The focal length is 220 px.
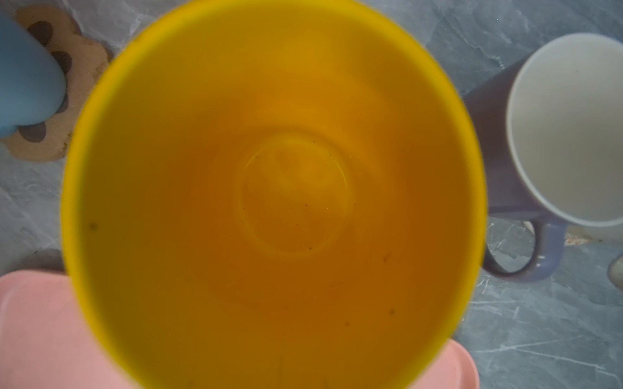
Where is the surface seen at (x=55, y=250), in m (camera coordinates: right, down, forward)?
(-0.198, 0.047, 0.174)

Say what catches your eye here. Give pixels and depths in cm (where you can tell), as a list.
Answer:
- lavender cup (492, 161): 11.1 cm
- yellow cup (273, 201)

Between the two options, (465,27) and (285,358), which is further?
(465,27)

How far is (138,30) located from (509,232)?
1.197 feet

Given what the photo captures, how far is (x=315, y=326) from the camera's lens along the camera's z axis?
0.08 metres

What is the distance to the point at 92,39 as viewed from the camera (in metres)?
0.18

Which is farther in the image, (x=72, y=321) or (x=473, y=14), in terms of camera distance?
(x=473, y=14)

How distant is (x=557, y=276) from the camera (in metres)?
0.20

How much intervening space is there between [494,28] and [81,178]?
311mm

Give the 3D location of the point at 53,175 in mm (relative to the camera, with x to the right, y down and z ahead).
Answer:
(-203, -10, 177)

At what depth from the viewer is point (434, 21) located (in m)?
0.20

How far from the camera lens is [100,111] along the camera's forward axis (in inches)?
1.69

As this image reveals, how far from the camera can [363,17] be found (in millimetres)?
46

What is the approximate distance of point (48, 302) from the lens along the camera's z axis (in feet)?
0.55

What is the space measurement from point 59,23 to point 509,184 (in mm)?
331

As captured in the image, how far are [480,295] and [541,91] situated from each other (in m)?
0.15

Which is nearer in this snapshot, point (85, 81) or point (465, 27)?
point (85, 81)

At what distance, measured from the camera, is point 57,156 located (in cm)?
17.4
